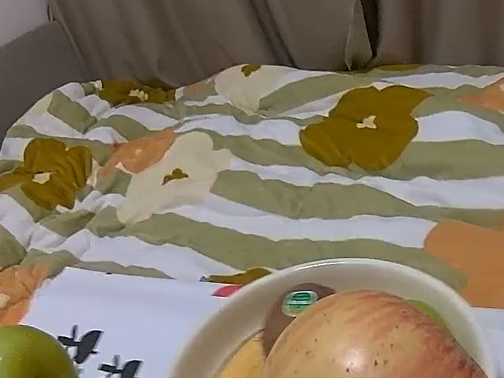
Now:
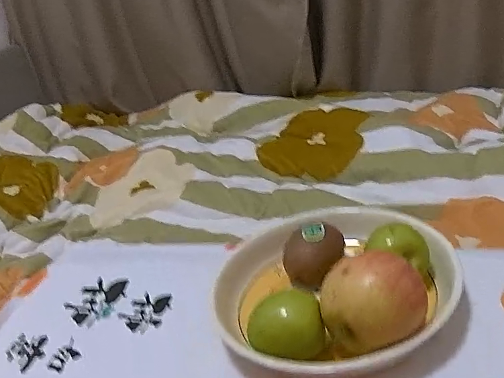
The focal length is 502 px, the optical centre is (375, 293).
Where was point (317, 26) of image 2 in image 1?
out of view
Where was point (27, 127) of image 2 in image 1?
[62, 107]
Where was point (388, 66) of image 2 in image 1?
[453, 35]
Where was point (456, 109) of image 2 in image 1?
out of view
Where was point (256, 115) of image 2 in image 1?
[304, 92]
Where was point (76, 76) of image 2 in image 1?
[120, 51]
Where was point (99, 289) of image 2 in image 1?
[72, 339]
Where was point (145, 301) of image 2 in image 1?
[113, 365]
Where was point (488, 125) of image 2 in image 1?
out of view
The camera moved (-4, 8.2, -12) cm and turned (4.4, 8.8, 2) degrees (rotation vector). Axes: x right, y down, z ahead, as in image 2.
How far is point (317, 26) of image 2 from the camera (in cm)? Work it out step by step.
Same point in image 1: out of view, so can't triangulate
Depth by eye ≈ 120.1 cm
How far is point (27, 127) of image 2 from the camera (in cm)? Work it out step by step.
Same point in image 1: (62, 107)
Lens distortion: too large to triangulate
Depth by eye ≈ 113.4 cm
